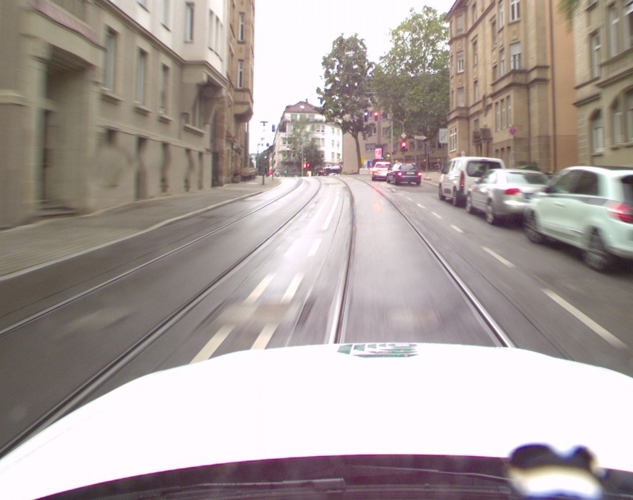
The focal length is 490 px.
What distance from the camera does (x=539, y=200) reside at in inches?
349

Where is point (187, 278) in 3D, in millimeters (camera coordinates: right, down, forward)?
(-1646, 326, 6806)

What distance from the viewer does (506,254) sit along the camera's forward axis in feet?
25.6

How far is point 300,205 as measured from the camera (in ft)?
55.3

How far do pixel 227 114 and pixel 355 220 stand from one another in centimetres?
2096

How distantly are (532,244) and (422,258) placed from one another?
2.69 m

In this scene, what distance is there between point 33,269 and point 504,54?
29.5 m

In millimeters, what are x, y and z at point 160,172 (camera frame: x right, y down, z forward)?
(-6029, -3071, 19641)

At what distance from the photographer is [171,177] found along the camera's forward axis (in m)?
20.9

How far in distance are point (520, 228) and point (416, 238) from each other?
338cm

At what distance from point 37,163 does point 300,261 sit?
26.2 ft

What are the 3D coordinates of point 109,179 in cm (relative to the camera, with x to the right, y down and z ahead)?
(-633, -225, 1578)

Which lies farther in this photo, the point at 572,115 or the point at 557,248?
the point at 572,115

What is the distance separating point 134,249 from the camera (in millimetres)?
9141

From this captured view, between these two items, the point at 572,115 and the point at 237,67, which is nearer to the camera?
the point at 572,115

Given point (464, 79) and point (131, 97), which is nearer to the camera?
point (131, 97)

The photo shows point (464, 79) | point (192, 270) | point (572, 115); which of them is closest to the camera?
point (192, 270)

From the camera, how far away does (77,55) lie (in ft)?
42.6

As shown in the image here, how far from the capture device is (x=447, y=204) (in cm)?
1694

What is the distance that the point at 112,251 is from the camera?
9.06 m

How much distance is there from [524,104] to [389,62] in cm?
4436

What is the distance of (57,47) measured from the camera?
12178 millimetres

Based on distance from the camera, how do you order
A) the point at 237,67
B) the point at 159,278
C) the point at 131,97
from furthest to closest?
the point at 237,67 → the point at 131,97 → the point at 159,278
